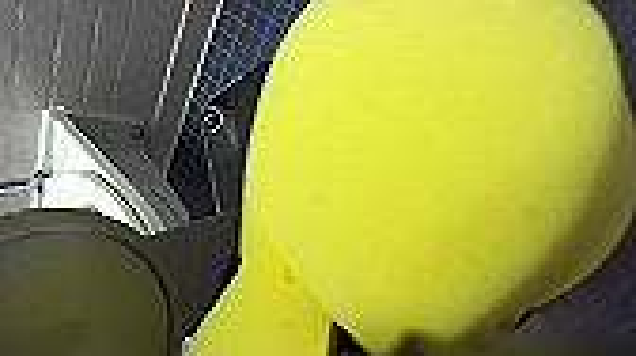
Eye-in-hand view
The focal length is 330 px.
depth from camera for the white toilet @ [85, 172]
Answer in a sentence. I'd estimate 77.5 cm.
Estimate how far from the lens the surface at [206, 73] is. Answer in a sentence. It's about 113.9 cm away.
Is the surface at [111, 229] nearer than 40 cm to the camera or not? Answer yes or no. yes
